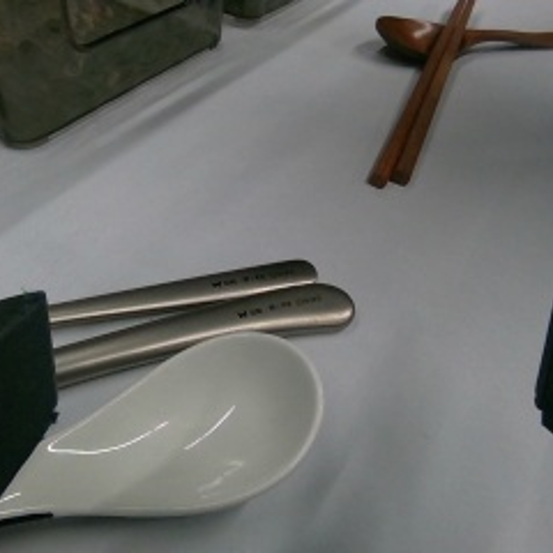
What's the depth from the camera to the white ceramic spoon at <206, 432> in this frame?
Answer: I'd say 12.7cm.
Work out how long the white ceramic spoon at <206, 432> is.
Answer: It comes to about 6.9cm.
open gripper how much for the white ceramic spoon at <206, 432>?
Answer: About 3.4cm, judging by the image.
